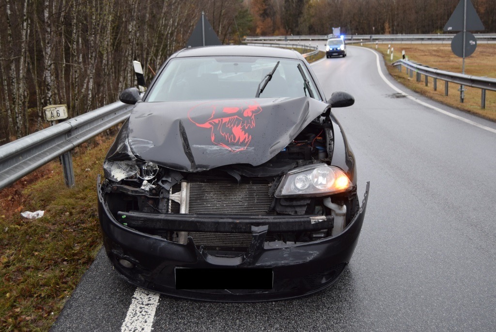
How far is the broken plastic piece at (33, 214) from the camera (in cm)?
459.8
